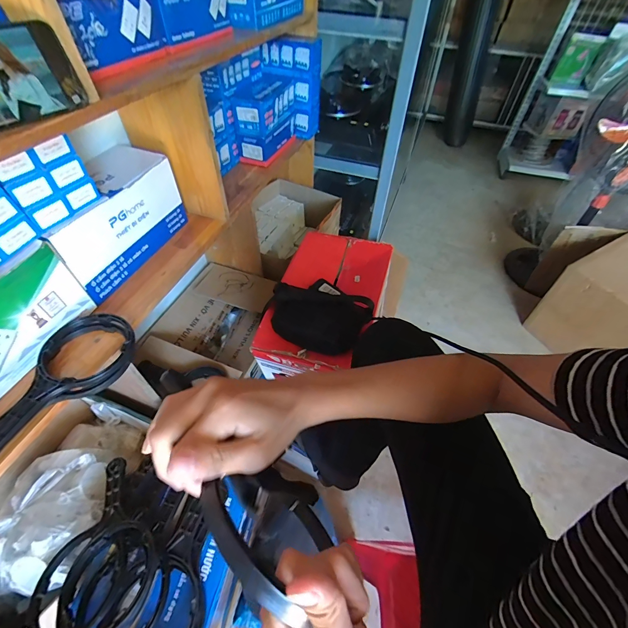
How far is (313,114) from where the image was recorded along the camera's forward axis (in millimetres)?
1005

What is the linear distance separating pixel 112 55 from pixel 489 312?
1.56 meters

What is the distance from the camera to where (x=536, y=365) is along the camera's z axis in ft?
1.10

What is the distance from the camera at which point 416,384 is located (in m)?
0.34

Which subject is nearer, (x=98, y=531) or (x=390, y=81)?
(x=98, y=531)

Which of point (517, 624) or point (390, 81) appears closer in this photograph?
point (517, 624)

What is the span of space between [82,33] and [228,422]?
1.751 ft

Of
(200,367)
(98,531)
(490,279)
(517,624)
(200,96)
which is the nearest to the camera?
(517,624)

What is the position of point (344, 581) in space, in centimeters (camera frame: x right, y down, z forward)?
(2.0, 17.1, 20.1)

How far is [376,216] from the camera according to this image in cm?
134.8

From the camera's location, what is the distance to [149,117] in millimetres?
617

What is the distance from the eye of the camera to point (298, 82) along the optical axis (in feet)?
3.12

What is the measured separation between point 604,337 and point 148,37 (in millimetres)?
1527

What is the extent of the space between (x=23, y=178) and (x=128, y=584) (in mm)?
588

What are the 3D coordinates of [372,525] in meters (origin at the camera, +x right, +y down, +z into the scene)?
(0.173, 0.623, 0.927)

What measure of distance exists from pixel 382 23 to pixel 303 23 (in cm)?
29.5

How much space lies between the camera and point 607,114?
1.15 metres

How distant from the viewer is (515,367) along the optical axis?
349mm

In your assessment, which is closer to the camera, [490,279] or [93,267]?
[93,267]

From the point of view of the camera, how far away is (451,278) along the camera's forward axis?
1.63m

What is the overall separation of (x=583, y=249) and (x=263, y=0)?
56.01 inches

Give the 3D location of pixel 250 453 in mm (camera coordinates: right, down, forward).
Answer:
(-46, 102, 230)

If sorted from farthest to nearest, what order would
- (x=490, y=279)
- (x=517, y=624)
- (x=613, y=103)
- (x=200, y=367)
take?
(x=490, y=279)
(x=613, y=103)
(x=200, y=367)
(x=517, y=624)
